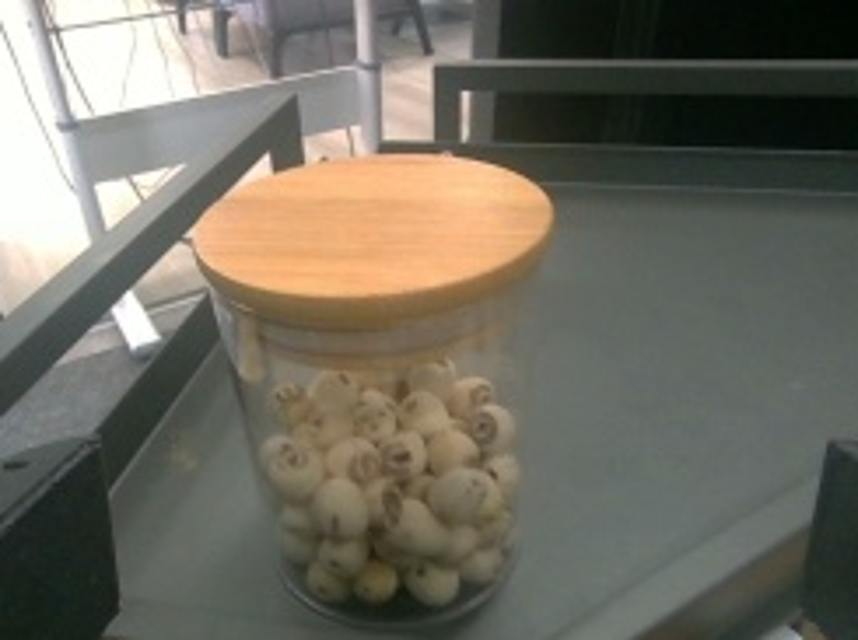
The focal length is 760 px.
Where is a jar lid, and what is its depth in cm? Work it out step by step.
Location: (358, 243)
Edges: (196, 259), (551, 224)
Size in the image = √((551 − 196)² + (259 − 224)²) = 357 px
Real size ≈ 6.3 cm
Depth = focal length × real size / size in the image = 760 × 6.3 / 357 = 13.4 cm
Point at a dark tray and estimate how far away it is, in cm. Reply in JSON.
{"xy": [793, 302], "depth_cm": 27.4}
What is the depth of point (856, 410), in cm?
22.4
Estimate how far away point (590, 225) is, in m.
0.34
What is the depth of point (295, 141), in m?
0.33
